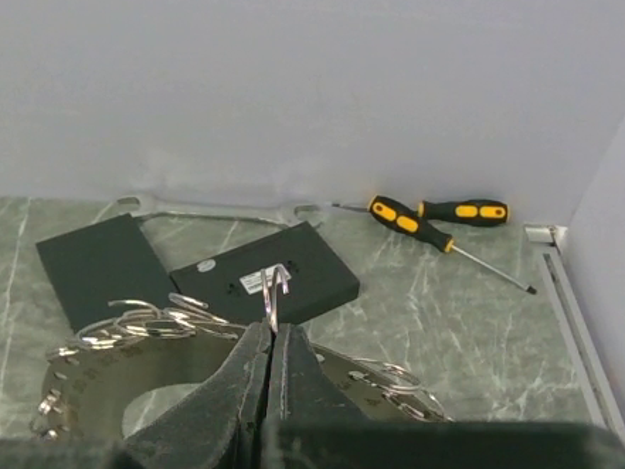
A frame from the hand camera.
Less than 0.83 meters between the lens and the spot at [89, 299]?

Yes

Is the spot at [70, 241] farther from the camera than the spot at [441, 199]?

No

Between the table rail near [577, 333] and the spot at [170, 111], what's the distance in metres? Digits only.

0.474

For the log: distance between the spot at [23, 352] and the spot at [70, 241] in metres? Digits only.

0.121

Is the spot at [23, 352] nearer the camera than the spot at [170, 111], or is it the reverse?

spot at [23, 352]

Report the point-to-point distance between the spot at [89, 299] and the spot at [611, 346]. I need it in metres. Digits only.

0.514

